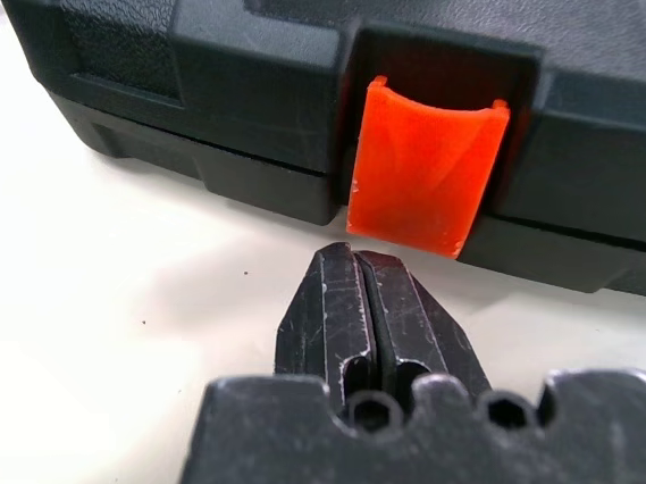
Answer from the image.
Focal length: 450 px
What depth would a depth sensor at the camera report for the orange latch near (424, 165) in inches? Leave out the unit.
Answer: 3.6
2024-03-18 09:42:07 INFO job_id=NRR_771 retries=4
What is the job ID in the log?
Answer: The job ID is NRR_771.
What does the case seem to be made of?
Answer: Hard moulded plastic
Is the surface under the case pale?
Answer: Yes, it's whitish.
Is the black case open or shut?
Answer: The black case is shut.
